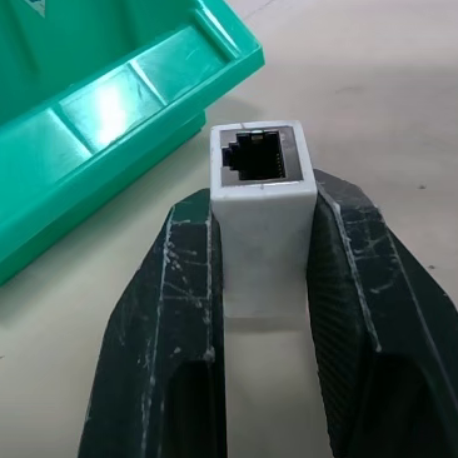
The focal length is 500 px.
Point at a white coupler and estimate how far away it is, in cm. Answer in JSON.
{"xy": [262, 225], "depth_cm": 8.6}
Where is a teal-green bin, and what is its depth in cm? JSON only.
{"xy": [85, 128], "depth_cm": 14.2}
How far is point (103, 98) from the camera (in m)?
0.15
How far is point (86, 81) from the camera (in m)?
0.15
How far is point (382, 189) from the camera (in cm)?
14.3
